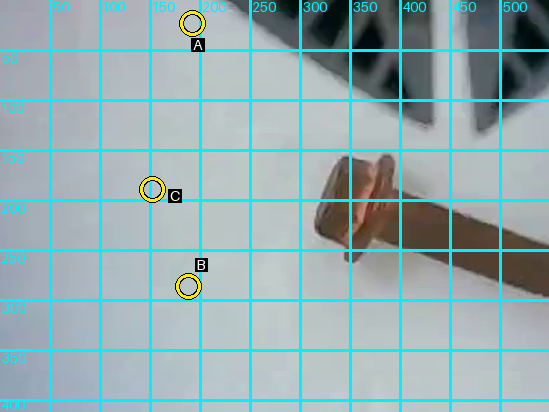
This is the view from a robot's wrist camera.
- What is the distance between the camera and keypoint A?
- The camera is 23.9cm from keypoint A.
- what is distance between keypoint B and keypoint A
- Approximately 10.4cm.
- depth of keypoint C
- 24.0cm.
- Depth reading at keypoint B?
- Approximately 23.9cm.
